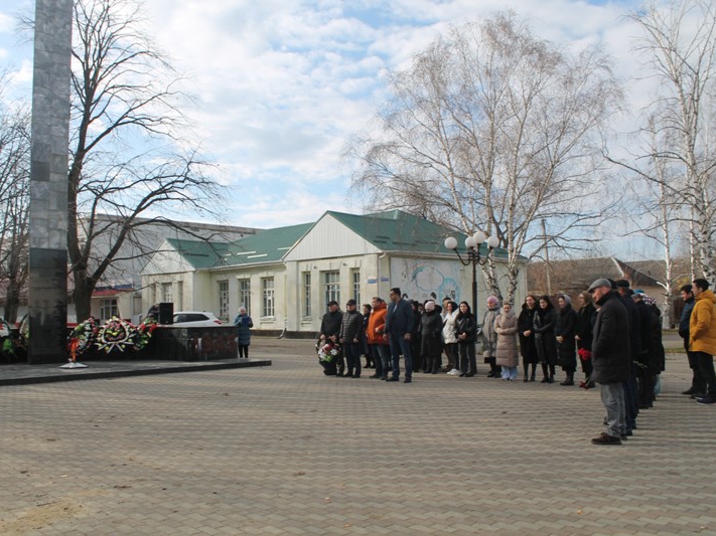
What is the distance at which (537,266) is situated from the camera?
54.7 meters

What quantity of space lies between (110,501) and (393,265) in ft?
97.3

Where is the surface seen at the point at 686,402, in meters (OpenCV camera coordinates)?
(5.11, 2.10, 10.64)

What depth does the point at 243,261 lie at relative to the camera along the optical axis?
140 feet

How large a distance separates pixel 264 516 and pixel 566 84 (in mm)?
22354

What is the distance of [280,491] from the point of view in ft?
18.0

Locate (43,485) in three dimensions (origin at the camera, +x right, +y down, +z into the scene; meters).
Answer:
(-2.65, 1.84, 5.65)

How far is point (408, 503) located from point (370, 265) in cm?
2939

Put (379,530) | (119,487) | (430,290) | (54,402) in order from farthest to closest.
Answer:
1. (430,290)
2. (54,402)
3. (119,487)
4. (379,530)

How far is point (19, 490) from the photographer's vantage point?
5.50 meters

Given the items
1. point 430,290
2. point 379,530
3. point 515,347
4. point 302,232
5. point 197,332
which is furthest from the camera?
point 302,232

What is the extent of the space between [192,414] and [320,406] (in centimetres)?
194

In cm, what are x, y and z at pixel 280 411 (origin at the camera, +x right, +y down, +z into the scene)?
(-111, 207, 969)

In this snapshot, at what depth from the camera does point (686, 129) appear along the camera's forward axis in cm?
2322

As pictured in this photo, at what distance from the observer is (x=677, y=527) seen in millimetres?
4618

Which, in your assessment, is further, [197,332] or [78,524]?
[197,332]

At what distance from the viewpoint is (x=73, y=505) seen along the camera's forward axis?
200 inches

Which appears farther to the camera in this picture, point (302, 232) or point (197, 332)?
point (302, 232)

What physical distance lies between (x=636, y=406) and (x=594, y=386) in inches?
163

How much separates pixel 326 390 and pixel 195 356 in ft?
20.4

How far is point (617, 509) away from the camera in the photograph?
5.02 m

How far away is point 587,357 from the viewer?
37.7 ft
